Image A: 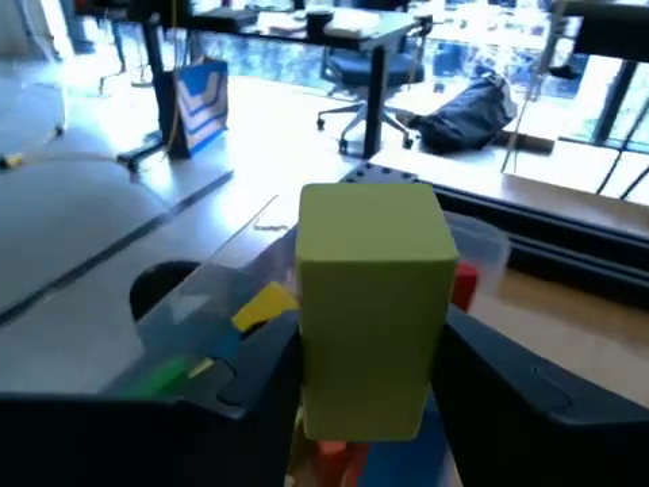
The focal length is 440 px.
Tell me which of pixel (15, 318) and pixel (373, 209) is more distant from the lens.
Of pixel (15, 318) and pixel (373, 209), the camera is farther from pixel (15, 318).

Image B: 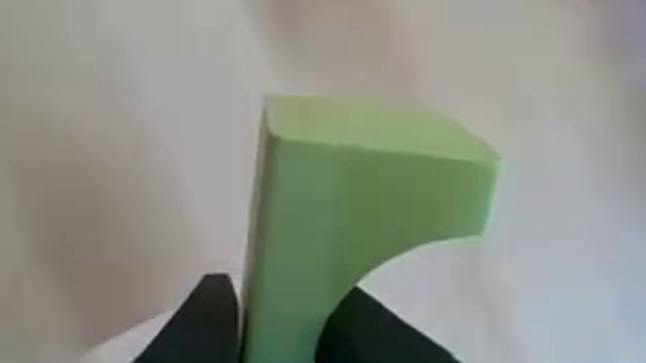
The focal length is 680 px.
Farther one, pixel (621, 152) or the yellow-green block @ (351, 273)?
Comparing the yellow-green block @ (351, 273) and pixel (621, 152), the more distant object is pixel (621, 152).

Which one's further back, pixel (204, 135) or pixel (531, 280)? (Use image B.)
Of pixel (204, 135) and pixel (531, 280), the more remote from the camera is pixel (531, 280).

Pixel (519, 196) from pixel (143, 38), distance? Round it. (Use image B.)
Measured in 3D, the distance from pixel (519, 196) to pixel (143, 38) is 15 cm.

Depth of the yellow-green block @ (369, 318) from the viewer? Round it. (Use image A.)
The yellow-green block @ (369, 318) sits 9 cm from the camera.

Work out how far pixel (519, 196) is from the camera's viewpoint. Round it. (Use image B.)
Pixel (519, 196) is at a depth of 26 cm.

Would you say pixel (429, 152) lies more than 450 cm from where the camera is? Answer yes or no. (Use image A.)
No.

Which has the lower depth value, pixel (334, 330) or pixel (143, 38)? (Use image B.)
Of pixel (334, 330) and pixel (143, 38), the one in front from the camera's view is pixel (334, 330).

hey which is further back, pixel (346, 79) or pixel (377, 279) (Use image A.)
Out of pixel (346, 79) and pixel (377, 279), the one further from the camera is pixel (346, 79).

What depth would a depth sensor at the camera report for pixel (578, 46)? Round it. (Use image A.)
From where the picture was taken, pixel (578, 46) is about 64 cm away.

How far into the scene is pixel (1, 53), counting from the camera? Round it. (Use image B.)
The range from the camera to pixel (1, 53) is 18 cm.

